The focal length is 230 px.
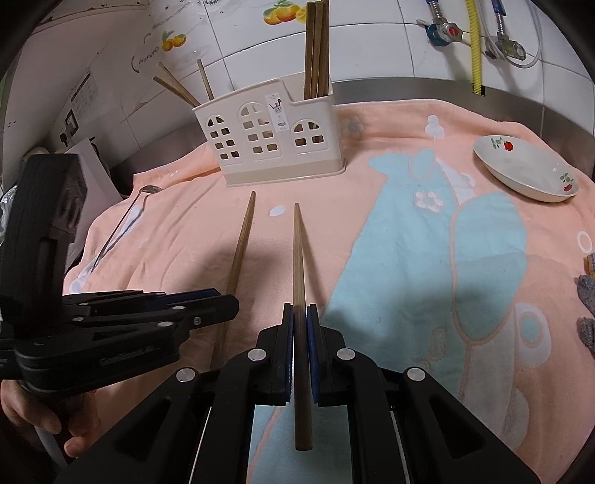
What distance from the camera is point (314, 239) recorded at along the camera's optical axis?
0.210 meters

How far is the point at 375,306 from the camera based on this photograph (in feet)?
0.479

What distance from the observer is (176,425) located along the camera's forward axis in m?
0.041

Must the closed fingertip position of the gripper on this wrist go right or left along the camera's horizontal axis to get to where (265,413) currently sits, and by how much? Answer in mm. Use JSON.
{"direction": "left", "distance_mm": 20}

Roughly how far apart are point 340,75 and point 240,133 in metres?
0.208

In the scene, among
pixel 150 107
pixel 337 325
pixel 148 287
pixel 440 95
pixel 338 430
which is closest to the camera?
pixel 338 430

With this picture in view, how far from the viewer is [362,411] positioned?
50 millimetres

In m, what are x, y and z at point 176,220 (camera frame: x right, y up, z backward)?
(-0.183, 0.049, -0.312)

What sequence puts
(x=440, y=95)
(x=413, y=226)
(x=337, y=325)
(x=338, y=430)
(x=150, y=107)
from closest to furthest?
(x=338, y=430) < (x=337, y=325) < (x=413, y=226) < (x=440, y=95) < (x=150, y=107)

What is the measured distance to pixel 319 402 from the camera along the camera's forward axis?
63 mm

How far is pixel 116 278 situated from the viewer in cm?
25.3

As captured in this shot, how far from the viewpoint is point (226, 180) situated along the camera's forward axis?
1.132 ft

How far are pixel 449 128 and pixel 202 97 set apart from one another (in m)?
0.469

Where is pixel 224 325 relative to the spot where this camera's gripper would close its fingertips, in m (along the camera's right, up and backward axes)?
(-0.056, -0.019, -0.033)

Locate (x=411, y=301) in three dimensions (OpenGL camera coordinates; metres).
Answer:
(0.078, -0.033, -0.140)

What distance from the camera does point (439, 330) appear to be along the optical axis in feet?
0.392

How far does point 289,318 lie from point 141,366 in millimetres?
72

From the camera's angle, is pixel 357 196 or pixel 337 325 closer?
pixel 337 325

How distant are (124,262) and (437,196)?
0.424 metres

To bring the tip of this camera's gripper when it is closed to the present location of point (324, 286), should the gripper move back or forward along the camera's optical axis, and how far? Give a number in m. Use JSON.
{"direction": "forward", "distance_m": 0.041}

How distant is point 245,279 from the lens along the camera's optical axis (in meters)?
0.194

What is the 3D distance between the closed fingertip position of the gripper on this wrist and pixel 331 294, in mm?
42

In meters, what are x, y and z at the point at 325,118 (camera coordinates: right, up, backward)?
(0.034, 0.160, -0.238)

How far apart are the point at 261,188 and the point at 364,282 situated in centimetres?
21.0

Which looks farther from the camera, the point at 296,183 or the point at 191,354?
the point at 296,183

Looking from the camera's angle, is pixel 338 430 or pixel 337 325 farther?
pixel 337 325

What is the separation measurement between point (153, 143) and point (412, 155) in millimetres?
547
